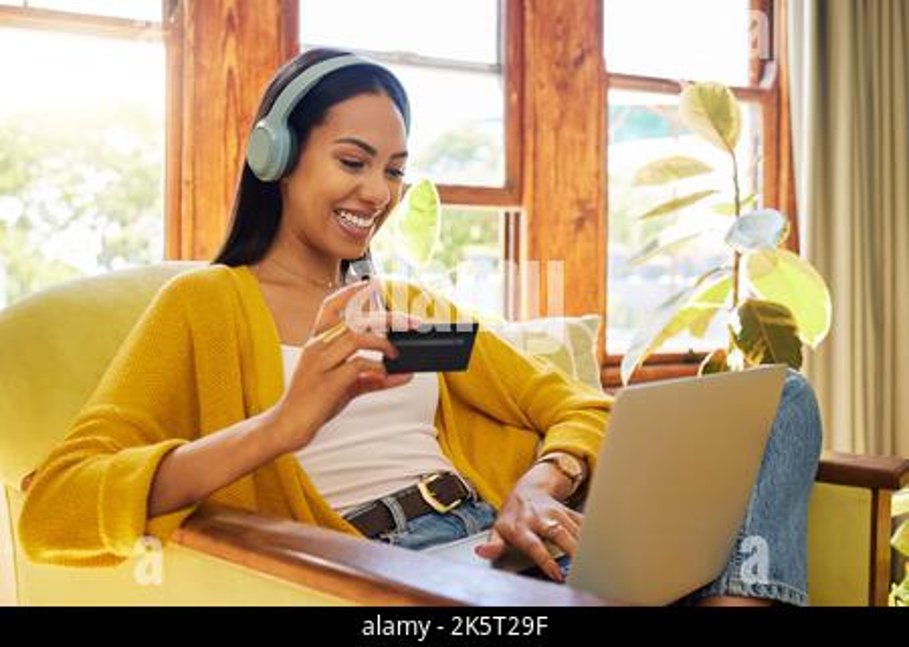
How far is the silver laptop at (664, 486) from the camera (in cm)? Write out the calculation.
Endpoints: (705, 376), (636, 605)
Actual span ≈ 21.4 cm
Apparent span = √((705 − 636)² + (605 − 376)²) = 239 px
Focal length ≈ 1110 px
Depth = focal length × actual span / apparent span = 1110 × 21.4 / 239 = 99.4 cm
